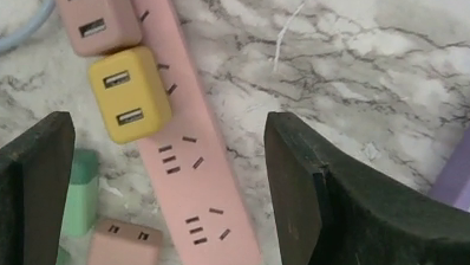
[request] Were the photo reflected across its vertical midline, where would the yellow USB plug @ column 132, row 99 end up, right or left?
[reply] Right
[request] Does the yellow USB plug lie within pixel columns 0 to width / 2?
[reply] Yes
